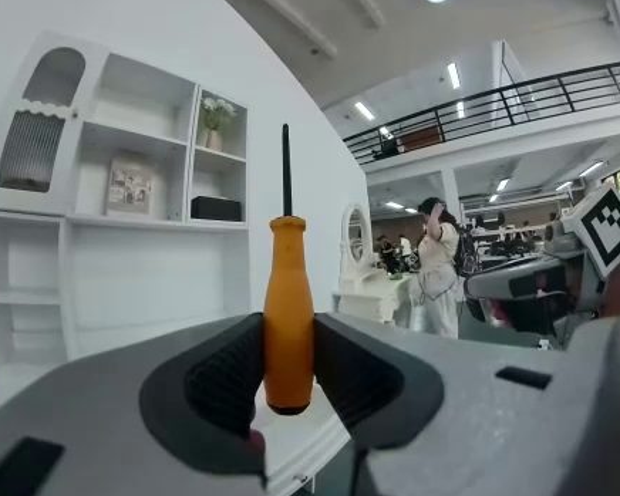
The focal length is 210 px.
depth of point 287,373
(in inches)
4.2

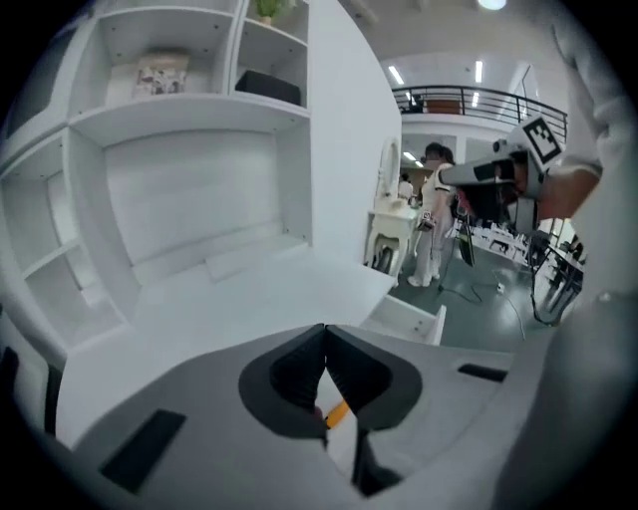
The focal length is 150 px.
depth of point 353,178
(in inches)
43.8

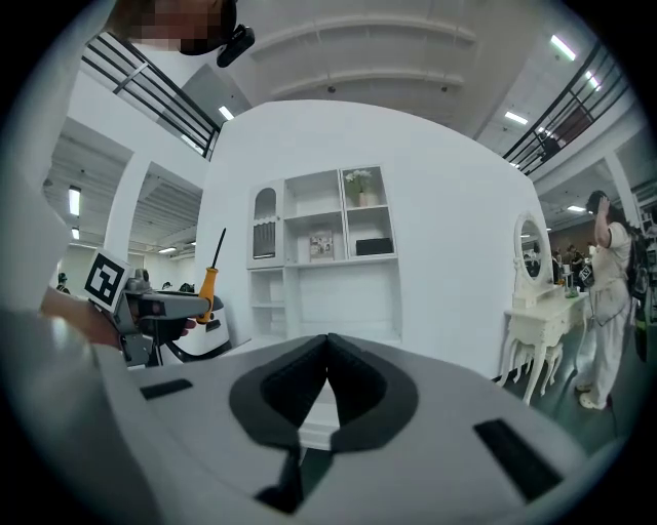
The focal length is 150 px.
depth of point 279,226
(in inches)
38.4

